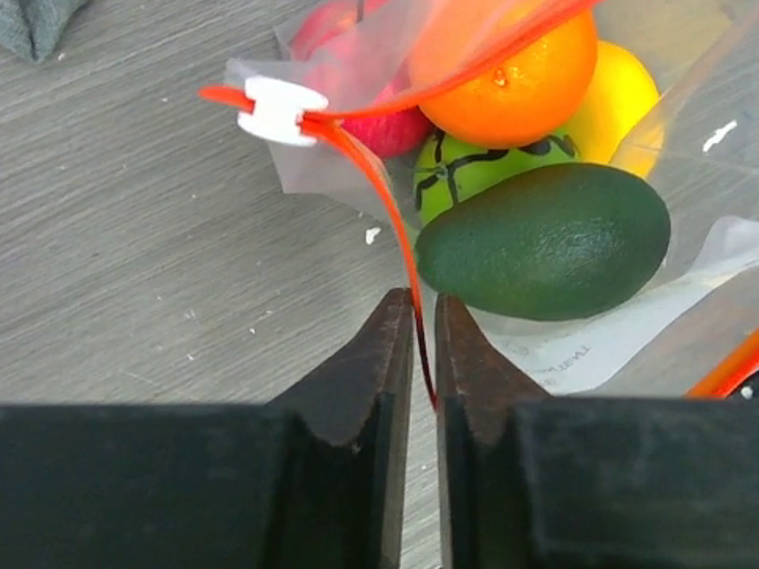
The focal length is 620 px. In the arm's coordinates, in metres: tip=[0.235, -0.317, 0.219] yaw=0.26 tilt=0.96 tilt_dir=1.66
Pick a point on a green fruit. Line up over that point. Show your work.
Green fruit: pixel (560, 242)
Going straight down, the gripper lands at: (338, 284)
Offset right in the image: about 0.064 m
Offset up in the image: about 0.018 m
Image right, in the arm's axes = (cos(yaw), sin(yaw)) = (cos(0.26), sin(0.26)) = (0.966, 0.257)
Image up, in the arm's axes = (-sin(yaw), cos(yaw)) = (-0.257, 0.966)
Move = offset right * image right + offset up * image up = 0.064 * (0.966, 0.257) + 0.018 * (-0.257, 0.966) = (0.057, 0.034) m
Goal = tip + move = (0.235, -0.317) + (0.057, 0.034) = (0.292, -0.283) m
Length of the move = sqrt(0.057^2 + 0.034^2) = 0.066 m
Lined up to begin with (within 0.02 m)? 0.066 >= 0.02, so no
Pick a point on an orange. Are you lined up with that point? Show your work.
Orange: pixel (494, 112)
Going straight down, the gripper lands at: (338, 284)
Offset right in the image: about 0.042 m
Offset up in the image: about 0.065 m
Image right, in the arm's axes = (cos(yaw), sin(yaw)) = (cos(0.26), sin(0.26)) = (0.966, 0.257)
Image up, in the arm's axes = (-sin(yaw), cos(yaw)) = (-0.257, 0.966)
Move = offset right * image right + offset up * image up = 0.042 * (0.966, 0.257) + 0.065 * (-0.257, 0.966) = (0.024, 0.074) m
Goal = tip + move = (0.235, -0.317) + (0.024, 0.074) = (0.259, -0.243) m
Length of the move = sqrt(0.024^2 + 0.074^2) = 0.078 m
Lined up (within 0.02 m)? 0.078 >= 0.02, so no
